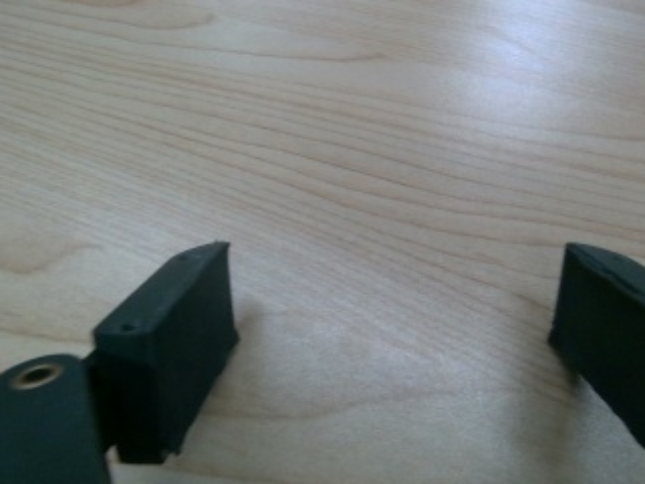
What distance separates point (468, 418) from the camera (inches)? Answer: Approximately 3.7 inches.
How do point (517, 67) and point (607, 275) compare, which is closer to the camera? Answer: Point (607, 275) is closer.
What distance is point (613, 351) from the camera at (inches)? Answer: That's 2.7 inches.
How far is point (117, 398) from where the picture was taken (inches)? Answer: The depth is 2.5 inches.
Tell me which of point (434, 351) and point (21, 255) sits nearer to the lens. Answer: It looks like point (434, 351) is nearer.
